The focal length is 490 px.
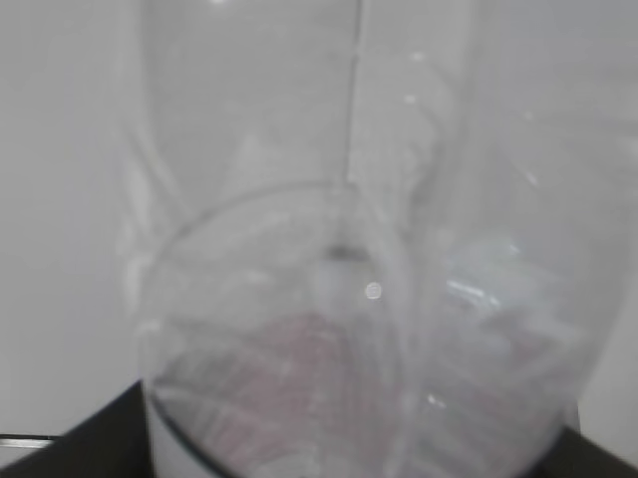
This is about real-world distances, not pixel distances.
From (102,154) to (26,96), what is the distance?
4.5 cm

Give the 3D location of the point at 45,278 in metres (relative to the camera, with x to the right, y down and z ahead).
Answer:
(-0.138, 0.028, 0.250)

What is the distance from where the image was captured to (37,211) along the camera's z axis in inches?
9.86

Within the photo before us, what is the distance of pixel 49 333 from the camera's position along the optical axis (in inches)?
9.84

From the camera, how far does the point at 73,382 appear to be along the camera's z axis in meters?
0.25

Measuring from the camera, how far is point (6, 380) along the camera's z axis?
0.822 ft

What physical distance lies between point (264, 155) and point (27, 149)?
0.393ft

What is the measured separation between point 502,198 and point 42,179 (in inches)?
9.68

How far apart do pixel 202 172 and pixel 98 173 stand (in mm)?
53

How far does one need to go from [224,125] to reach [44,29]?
0.10 m

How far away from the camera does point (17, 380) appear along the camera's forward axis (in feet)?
0.82

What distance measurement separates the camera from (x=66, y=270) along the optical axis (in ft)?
0.82

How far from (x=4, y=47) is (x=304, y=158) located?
0.16 meters

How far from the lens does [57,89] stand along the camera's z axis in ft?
0.83

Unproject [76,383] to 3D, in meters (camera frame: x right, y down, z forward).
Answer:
(-0.122, 0.081, 0.249)

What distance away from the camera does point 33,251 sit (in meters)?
0.25

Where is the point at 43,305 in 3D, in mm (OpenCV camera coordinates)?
(-139, 42, 250)

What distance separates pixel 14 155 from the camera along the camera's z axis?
251 millimetres
